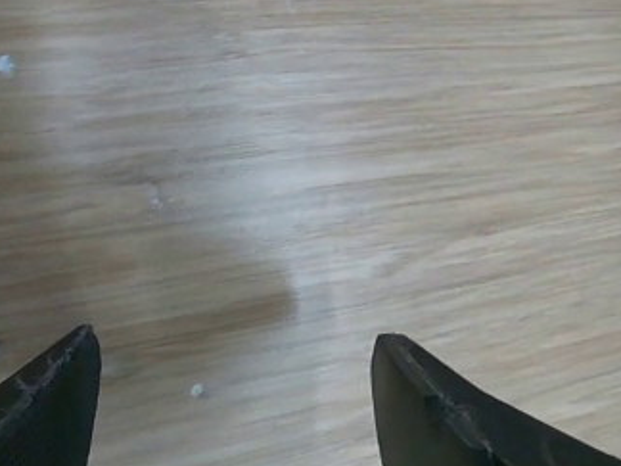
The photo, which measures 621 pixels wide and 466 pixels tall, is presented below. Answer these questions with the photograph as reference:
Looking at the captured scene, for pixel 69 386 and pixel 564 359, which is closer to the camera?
pixel 69 386

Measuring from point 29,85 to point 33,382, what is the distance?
57 mm

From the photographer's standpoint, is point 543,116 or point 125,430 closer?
point 125,430

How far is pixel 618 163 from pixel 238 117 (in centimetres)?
10.8

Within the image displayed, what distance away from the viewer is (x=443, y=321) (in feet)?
0.618

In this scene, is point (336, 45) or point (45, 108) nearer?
point (45, 108)

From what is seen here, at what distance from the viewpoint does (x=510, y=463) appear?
0.270 feet

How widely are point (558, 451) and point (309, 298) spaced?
3.44 inches

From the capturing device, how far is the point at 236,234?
0.524ft

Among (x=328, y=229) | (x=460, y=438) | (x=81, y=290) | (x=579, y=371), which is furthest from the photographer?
(x=579, y=371)

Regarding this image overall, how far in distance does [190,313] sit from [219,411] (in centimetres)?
2.4

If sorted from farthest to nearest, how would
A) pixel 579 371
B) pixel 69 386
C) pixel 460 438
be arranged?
pixel 579 371, pixel 69 386, pixel 460 438

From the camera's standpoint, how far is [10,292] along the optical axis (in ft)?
0.461

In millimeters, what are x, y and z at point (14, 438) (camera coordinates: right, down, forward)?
(-37, 26, 91)

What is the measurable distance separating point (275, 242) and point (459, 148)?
0.051m

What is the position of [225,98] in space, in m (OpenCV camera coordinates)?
(-0.017, -0.027, 0.153)

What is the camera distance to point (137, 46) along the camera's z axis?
0.144 meters

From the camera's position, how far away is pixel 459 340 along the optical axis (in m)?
0.192

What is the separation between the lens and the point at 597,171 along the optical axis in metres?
0.202

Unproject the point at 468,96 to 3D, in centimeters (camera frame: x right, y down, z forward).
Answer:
(3.7, -3.2, 18.0)

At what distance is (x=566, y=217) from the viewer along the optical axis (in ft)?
0.657

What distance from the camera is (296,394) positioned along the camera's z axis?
173 mm

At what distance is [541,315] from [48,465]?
0.452 feet
